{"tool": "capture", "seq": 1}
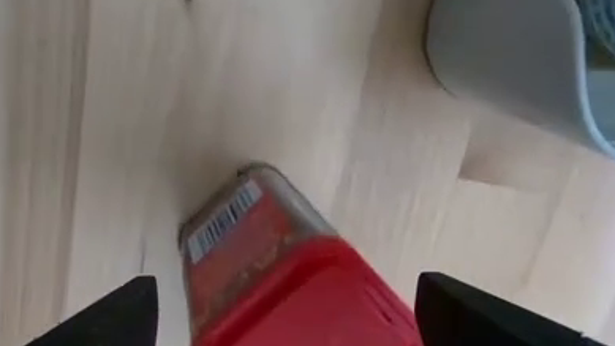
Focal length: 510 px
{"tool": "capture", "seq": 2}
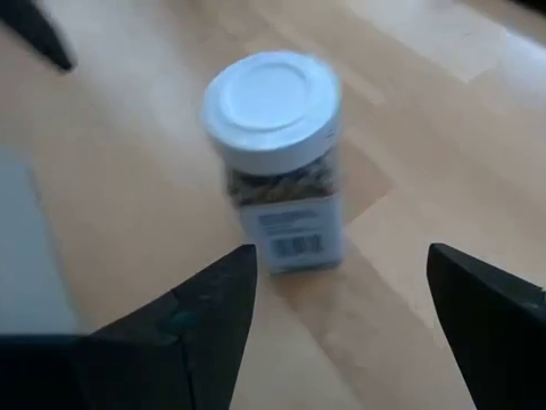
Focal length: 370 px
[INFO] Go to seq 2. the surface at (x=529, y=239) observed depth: 18.9 cm
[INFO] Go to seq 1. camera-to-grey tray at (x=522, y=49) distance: 13.5 cm
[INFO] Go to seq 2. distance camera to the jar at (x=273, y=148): 11.4 cm
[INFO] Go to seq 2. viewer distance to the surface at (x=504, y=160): 21.7 cm
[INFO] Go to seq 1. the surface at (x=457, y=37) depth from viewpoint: 16.6 cm
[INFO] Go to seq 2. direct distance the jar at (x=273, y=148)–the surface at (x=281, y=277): 10.6 cm
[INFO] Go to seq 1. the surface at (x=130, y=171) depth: 17.2 cm
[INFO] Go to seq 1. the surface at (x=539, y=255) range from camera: 22.7 cm
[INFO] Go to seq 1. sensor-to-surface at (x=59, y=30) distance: 15.5 cm
